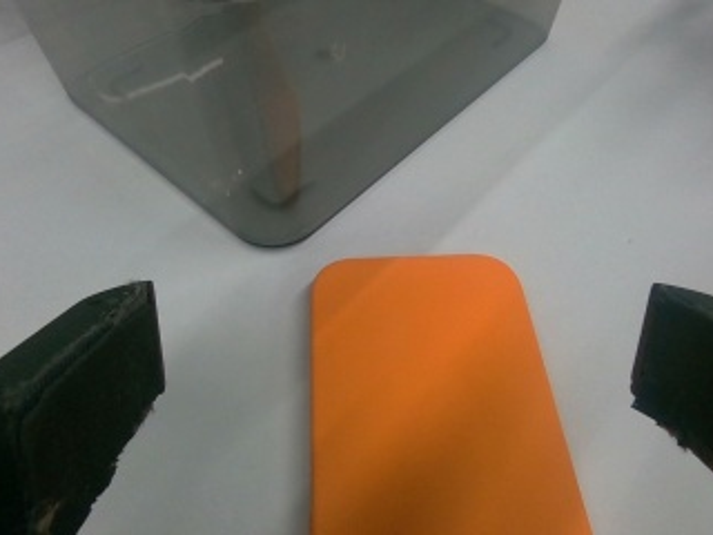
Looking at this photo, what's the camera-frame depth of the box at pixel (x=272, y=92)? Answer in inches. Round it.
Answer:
Around 5 inches.
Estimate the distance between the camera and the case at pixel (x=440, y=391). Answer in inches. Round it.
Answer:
Around 6 inches.
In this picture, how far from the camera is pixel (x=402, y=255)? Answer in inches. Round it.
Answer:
Around 8 inches.
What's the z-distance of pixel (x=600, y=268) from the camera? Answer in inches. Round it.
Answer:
Around 8 inches.
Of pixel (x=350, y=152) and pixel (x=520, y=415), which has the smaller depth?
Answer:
Pixel (x=520, y=415).
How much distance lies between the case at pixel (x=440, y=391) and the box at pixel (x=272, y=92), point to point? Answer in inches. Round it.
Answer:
Around 4 inches.
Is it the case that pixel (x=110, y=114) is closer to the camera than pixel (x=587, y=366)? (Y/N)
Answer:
N.
